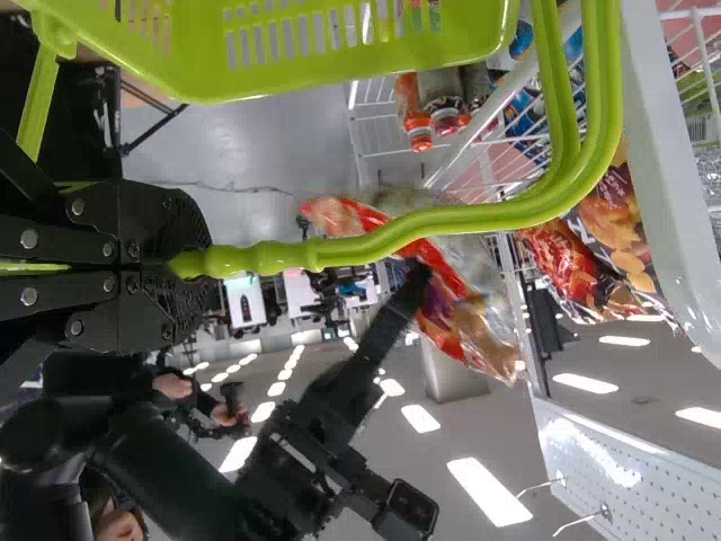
Say the depth of the spot at 275,27. Answer in meters.
0.303 metres.
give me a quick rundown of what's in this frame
A black gripper holds the handle of a lime green basket while another black robot arm holds a red and clear snack bag near a wire rack of packaged goods, with the whole view turned sideways.
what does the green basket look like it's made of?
It looks like plastic.
How far does the handles @ 451,220 lie from the point of view of this shot? Answer in meters.
0.153 metres.
camera to the spot at 283,450 distance pls
Answer in meters.
0.311 metres.
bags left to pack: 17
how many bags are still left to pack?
There are 17 bags left to pack.
